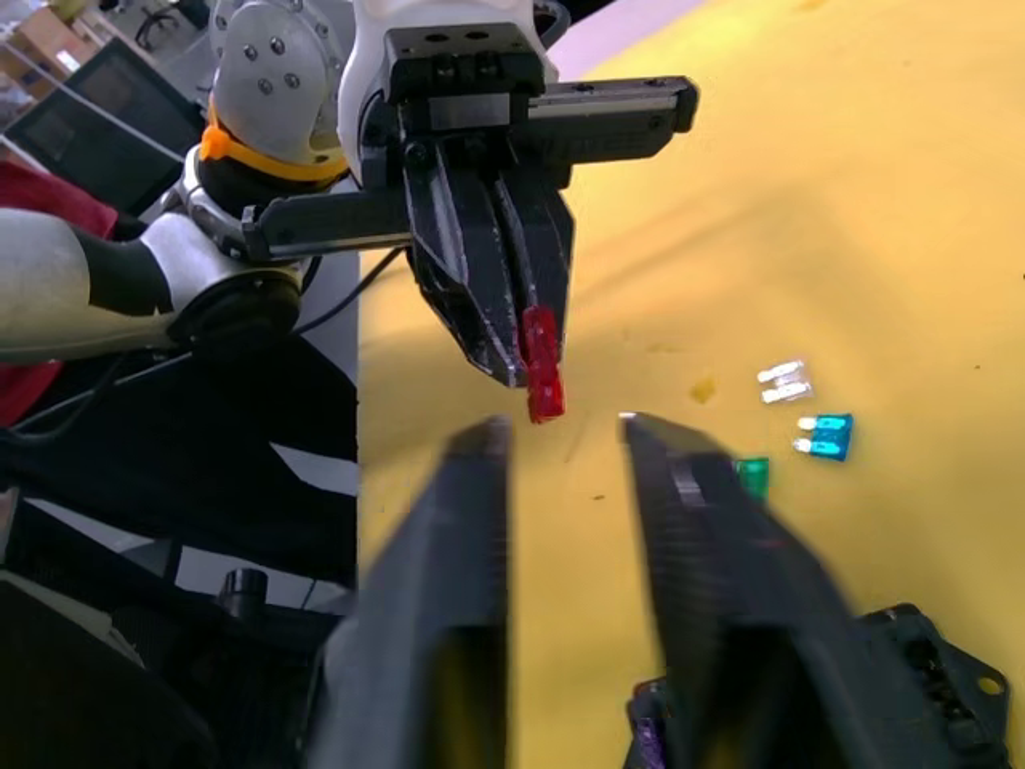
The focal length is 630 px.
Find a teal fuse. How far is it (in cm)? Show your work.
Position in the image: (828, 438)
Edge pixels: (798, 437), (851, 437)
Apparent size = 851 - 798 = 53 px
True size ≈ 2.0 cm
Depth = focal length * true size / apparent size = 630 * 2.0 / 53 = 23.8 cm
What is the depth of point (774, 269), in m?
0.29
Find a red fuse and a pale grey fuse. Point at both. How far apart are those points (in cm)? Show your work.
Red fuse: at (543, 362), depth ≈ 11.2 cm
Pale grey fuse: at (785, 383), depth ≈ 25.5 cm
Gap across the image ≈ 10.7 cm
Depth gap = 25.5 - 11.2 = 14.3 cm
Total distance = sqrt(gap across the image^2 + depth gap^2) = sqrt(10.7^2 + 14.3^2) = 17.9 cm
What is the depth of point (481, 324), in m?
0.12
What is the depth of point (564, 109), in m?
0.17
